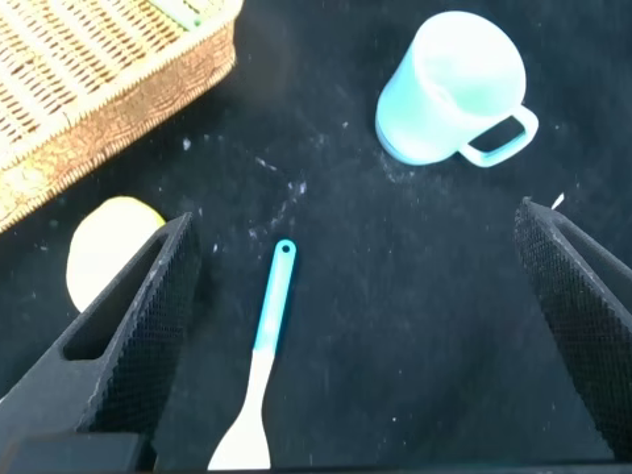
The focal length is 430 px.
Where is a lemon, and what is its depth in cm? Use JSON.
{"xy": [117, 228], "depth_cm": 24.0}
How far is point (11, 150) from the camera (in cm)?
22.0
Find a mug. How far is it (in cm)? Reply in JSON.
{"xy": [454, 90], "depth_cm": 32.2}
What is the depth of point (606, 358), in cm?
8.6
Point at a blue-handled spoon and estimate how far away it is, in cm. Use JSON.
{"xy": [241, 453], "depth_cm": 27.2}
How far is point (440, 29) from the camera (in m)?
0.278
